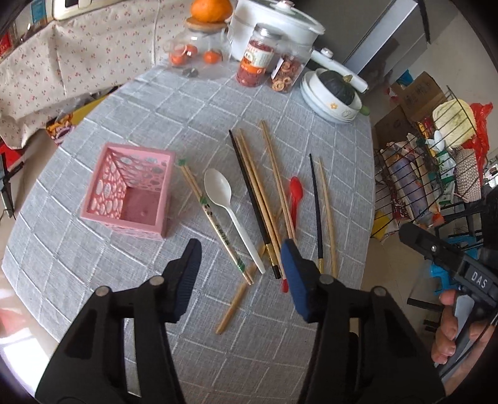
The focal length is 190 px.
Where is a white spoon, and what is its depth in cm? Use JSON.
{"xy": [217, 185], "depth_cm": 26.6}
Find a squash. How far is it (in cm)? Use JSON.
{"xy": [336, 83], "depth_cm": 33.5}
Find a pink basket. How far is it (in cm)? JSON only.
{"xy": [127, 197], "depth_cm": 22.6}
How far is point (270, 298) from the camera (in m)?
0.24
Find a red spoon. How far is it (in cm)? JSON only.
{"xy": [296, 188], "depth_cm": 30.1}
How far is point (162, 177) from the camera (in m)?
0.21
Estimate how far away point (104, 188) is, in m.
0.16
